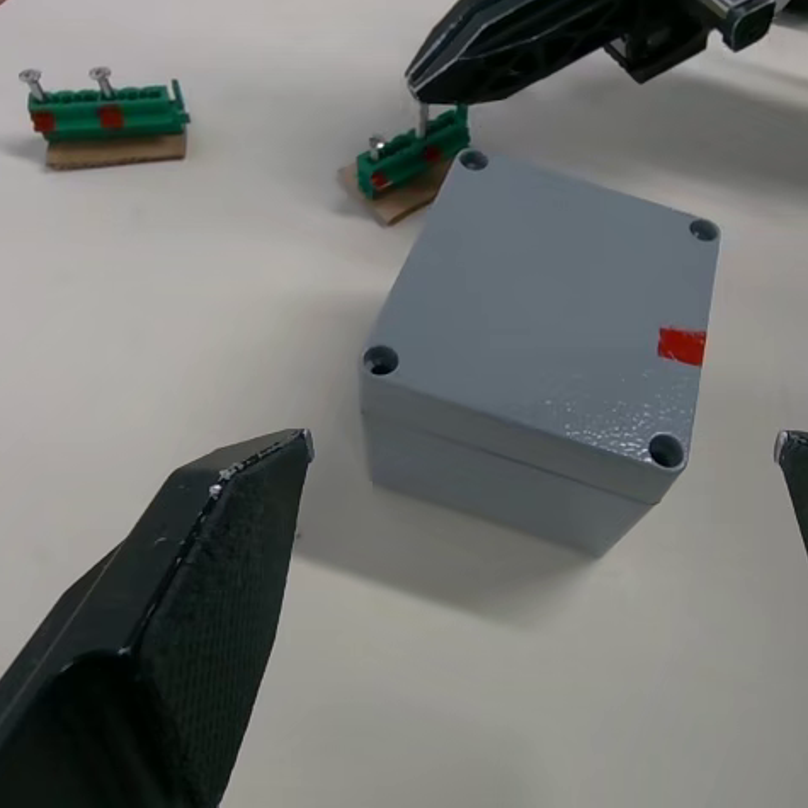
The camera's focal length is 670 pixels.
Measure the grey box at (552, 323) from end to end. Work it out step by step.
Physical span: about 9.2 cm
Opposite edges: (489, 518), (597, 187)
Span in pixels = sqrt((597 - 489)^2 + (518 - 187)^2) = 348 px
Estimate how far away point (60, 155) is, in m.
0.23
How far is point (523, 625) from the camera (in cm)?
17.6
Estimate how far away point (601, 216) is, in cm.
17.2
